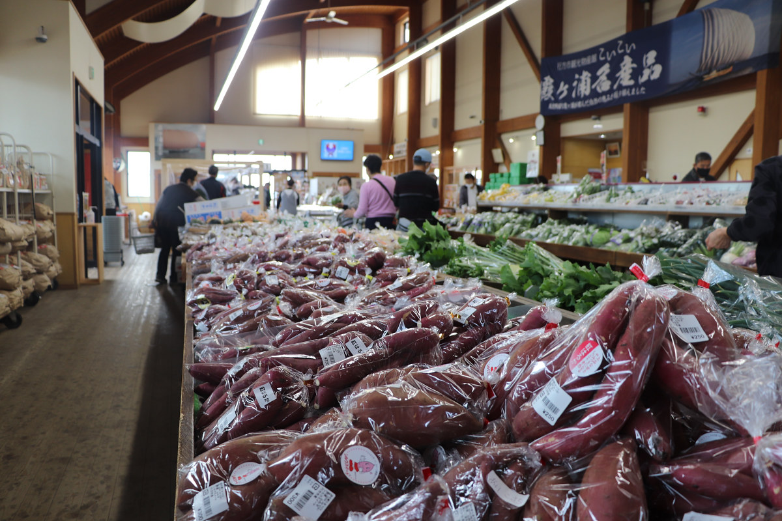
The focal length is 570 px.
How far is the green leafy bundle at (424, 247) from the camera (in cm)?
350.4
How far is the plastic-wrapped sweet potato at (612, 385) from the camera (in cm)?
84.2
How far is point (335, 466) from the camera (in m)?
0.889
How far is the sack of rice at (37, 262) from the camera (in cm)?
564.6
